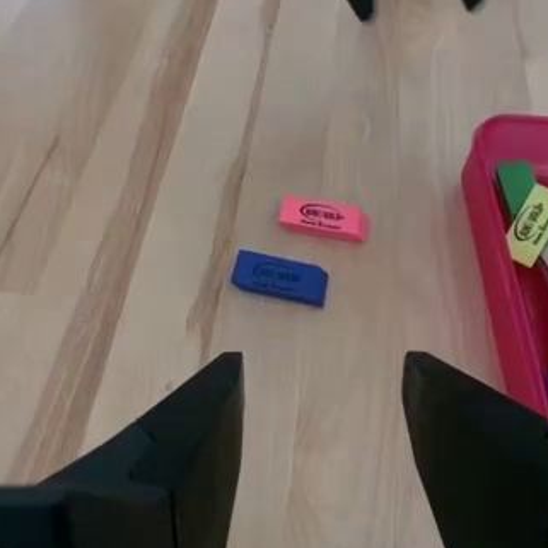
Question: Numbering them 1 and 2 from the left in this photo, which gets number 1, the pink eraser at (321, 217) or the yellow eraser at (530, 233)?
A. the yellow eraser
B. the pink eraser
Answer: B

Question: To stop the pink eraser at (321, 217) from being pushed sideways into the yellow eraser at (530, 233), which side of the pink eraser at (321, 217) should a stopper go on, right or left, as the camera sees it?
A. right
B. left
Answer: A

